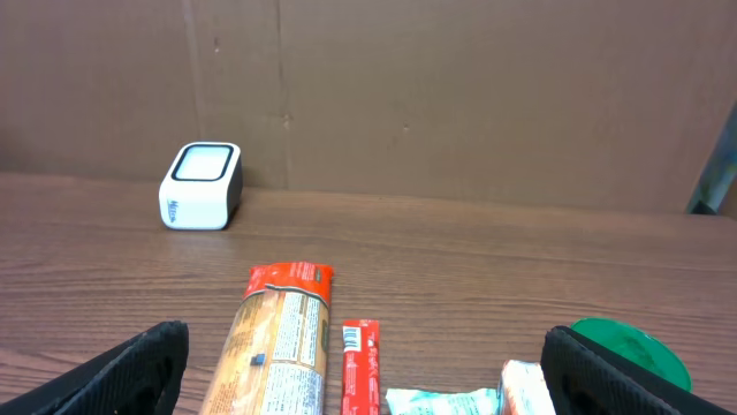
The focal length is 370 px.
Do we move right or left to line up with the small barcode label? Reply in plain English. To line up with the small barcode label, the gripper must shift left.
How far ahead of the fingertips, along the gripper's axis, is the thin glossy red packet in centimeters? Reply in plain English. In the gripper's forward direction, the gap from the tips to the thin glossy red packet measures 14.5 centimetres.
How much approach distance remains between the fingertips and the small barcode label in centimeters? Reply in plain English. Looking down the gripper's axis, the fingertips are behind the small barcode label by 18.8 centimetres.
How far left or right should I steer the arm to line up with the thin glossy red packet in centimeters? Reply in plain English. To line the gripper up with the thin glossy red packet, it needs to move 0.3 centimetres to the left.
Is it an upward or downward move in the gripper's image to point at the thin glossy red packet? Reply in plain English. Judging by the wrist camera, the tool tip reaches alignment with the thin glossy red packet by moving down.
